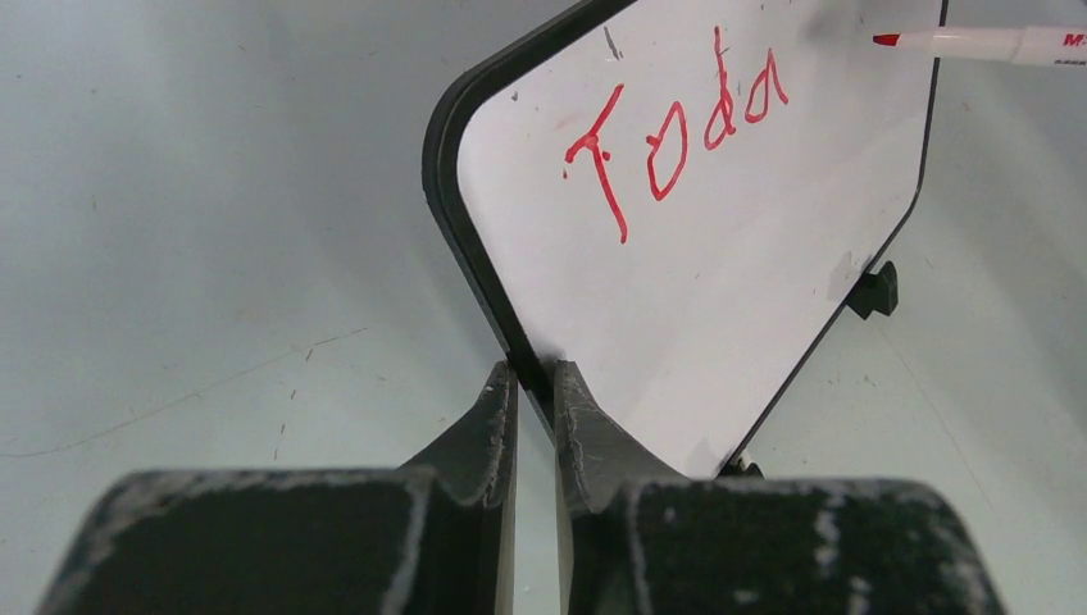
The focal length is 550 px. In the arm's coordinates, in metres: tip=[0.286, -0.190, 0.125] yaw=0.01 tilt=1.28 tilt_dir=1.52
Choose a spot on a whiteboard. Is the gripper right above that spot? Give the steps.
Whiteboard: at (673, 156)
Going straight down, the gripper lands at: (491, 451)
Offset right in the image ≈ 0.035 m
Offset up in the image ≈ 0.062 m
Image right, in the arm's axes = (cos(yaw), sin(yaw)) = (cos(0.01), sin(0.01)) = (1.000, 0.010)
Image up, in the arm's axes = (-sin(yaw), cos(yaw)) = (-0.010, 1.000)
Move = offset right * image right + offset up * image up = 0.035 * (1.000, 0.010) + 0.062 * (-0.010, 1.000) = (0.034, 0.062) m
New position = tip + move = (0.286, -0.190) + (0.034, 0.062) = (0.320, -0.128) m
Distance to move = sqrt(0.034^2 + 0.062^2) = 0.071 m
Lined up (within 0.02 m)? 0.071 >= 0.02, so no
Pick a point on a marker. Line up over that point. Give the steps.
Marker: at (1032, 45)
Going straight down, the gripper lands at: (491, 451)
Offset right in the image ≈ 0.125 m
Offset up in the image ≈ 0.082 m
Image right, in the arm's axes = (cos(yaw), sin(yaw)) = (cos(0.01), sin(0.01)) = (1.000, 0.010)
Image up, in the arm's axes = (-sin(yaw), cos(yaw)) = (-0.010, 1.000)
Move = offset right * image right + offset up * image up = 0.125 * (1.000, 0.010) + 0.082 * (-0.010, 1.000) = (0.124, 0.083) m
New position = tip + move = (0.286, -0.190) + (0.124, 0.083) = (0.410, -0.107) m
Distance to move = sqrt(0.124^2 + 0.083^2) = 0.149 m
Lined up before moving (within 0.02 m)? 0.149 >= 0.02, so no
